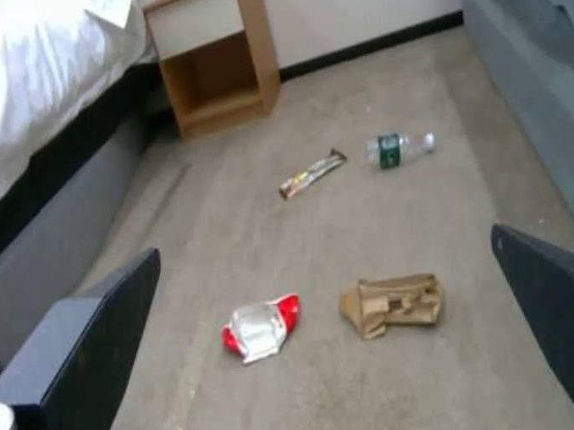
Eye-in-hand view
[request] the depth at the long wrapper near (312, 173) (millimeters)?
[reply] I'd estimate 1208 millimeters.
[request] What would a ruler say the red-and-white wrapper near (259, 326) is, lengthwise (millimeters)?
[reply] It's 144 millimeters long.
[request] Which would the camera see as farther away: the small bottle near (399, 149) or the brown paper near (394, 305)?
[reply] The farther one is the small bottle.
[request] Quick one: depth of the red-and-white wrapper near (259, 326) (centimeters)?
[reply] About 78.6 centimeters.
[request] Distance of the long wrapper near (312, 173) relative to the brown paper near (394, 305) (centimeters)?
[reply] 54.1 centimeters or so.
